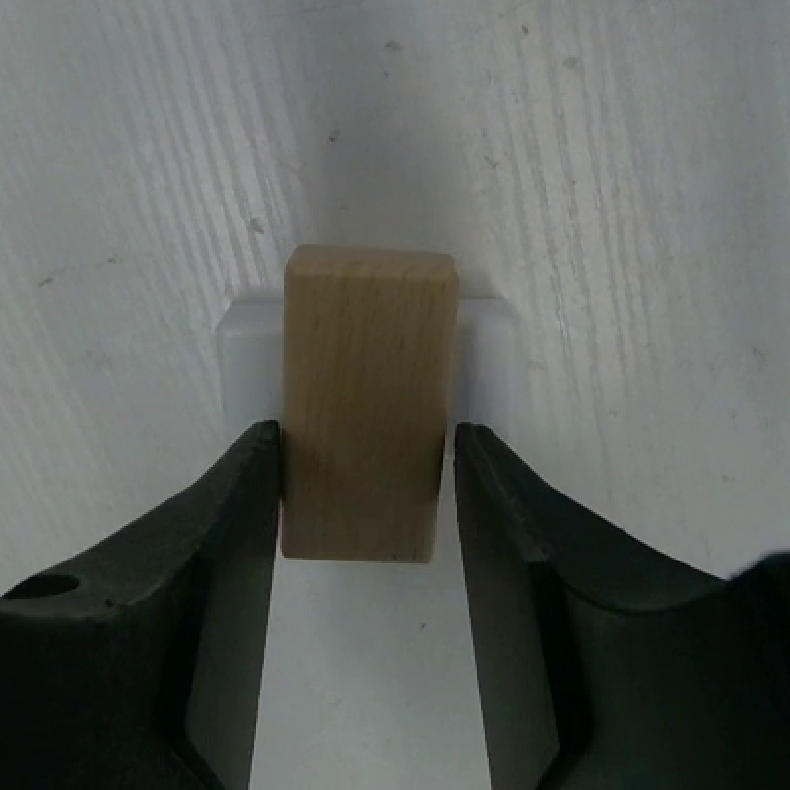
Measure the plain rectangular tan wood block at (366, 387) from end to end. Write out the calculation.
Actual span ~ 5.9 cm
Endpoints: (359, 560), (373, 251)
Apparent span = sqrt((373 - 359)**2 + (560 - 251)**2) = 309 px
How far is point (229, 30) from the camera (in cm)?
14.4
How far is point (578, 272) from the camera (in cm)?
15.6
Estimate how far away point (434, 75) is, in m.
0.14
